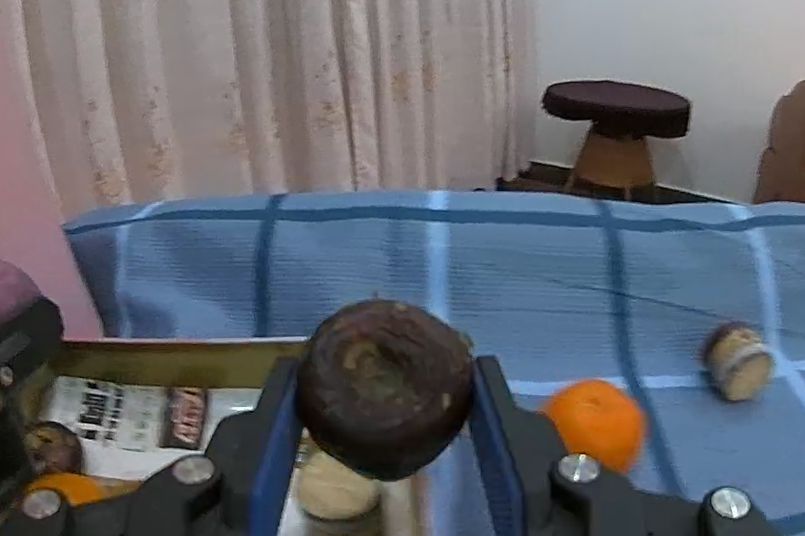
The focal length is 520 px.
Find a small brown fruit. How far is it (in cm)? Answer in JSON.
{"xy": [738, 361], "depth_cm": 21.0}
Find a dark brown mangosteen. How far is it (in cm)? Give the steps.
Position in the image: (385, 395)
Edges: (309, 339), (457, 434)
Apparent span = sqrt((457 - 309)^2 + (434 - 339)^2) = 176 px
Real span ≈ 3.8 cm
Distance = focal length * real span / apparent span = 520 * 3.8 / 176 = 11.2 cm
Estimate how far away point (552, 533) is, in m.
0.068
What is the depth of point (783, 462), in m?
0.175
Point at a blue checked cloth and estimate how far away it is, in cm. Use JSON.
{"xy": [568, 272], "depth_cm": 28.4}
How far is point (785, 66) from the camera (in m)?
1.709
